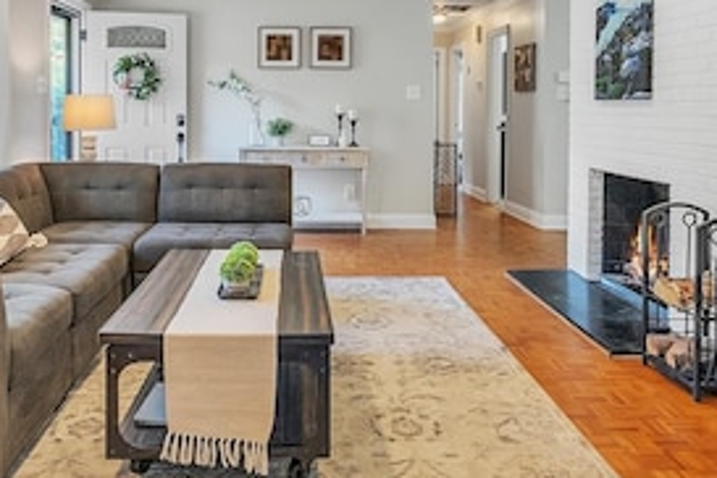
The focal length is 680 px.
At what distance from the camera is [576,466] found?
2.39 m

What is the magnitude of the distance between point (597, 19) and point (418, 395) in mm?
2671

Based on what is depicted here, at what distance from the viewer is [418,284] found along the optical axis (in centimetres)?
457

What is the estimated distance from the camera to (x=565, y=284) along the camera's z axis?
4605 mm

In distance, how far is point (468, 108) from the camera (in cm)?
919

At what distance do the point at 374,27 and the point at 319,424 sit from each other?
4836mm

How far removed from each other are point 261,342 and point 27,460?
0.90 meters

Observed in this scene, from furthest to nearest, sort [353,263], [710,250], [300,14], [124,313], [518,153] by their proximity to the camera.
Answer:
[518,153], [300,14], [353,263], [710,250], [124,313]

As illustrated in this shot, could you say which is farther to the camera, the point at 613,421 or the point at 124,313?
the point at 613,421

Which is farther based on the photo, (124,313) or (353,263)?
(353,263)

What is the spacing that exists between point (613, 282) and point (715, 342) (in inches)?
56.8

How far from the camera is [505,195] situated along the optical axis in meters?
7.90

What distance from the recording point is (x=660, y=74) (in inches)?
141

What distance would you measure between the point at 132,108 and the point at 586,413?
4751 mm

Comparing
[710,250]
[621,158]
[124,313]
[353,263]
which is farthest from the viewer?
[353,263]

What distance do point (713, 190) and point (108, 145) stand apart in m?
4.92

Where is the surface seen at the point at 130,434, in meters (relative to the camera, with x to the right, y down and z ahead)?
(-0.72, 0.58, 2.18)

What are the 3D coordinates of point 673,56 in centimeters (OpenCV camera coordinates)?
(158, -95, 346)

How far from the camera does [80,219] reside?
410cm

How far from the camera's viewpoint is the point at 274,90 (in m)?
6.32

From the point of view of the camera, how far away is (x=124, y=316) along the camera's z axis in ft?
7.12

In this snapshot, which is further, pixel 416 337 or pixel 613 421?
pixel 416 337

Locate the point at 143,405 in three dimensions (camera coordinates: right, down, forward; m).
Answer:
(-0.73, 0.53, 2.33)
